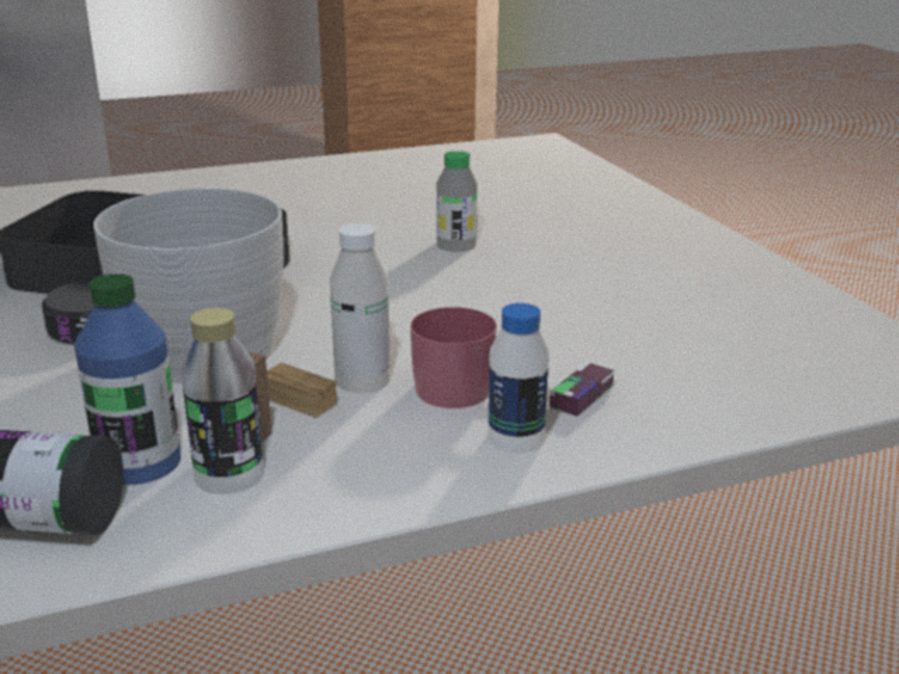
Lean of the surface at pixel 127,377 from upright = 1 degree
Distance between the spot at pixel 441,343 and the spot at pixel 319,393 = 110mm
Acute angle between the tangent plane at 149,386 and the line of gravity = 0 degrees
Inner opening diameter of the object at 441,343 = 72mm
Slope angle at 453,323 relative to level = 89 degrees
